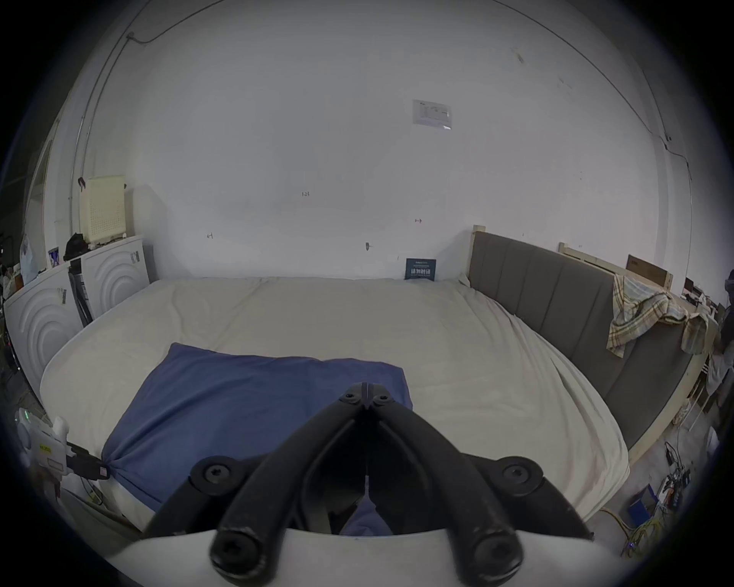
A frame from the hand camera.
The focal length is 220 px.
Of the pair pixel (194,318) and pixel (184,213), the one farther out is pixel (184,213).
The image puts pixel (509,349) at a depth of 537 mm.
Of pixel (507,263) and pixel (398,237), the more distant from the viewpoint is pixel (398,237).
